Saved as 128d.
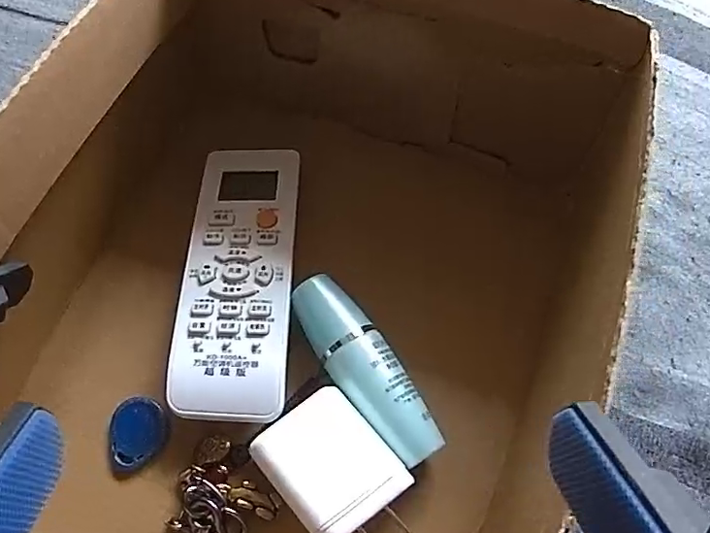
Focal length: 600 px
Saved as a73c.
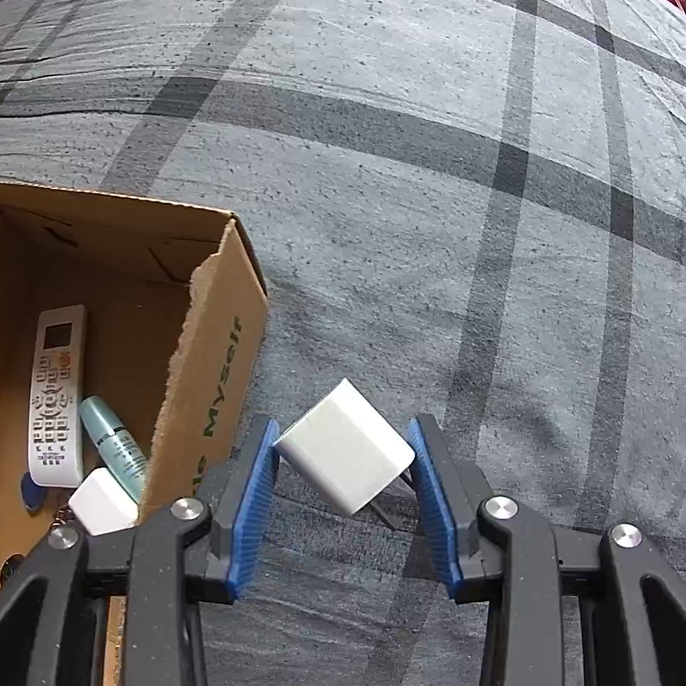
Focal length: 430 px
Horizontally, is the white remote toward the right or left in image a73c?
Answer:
Left
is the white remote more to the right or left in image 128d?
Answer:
Left
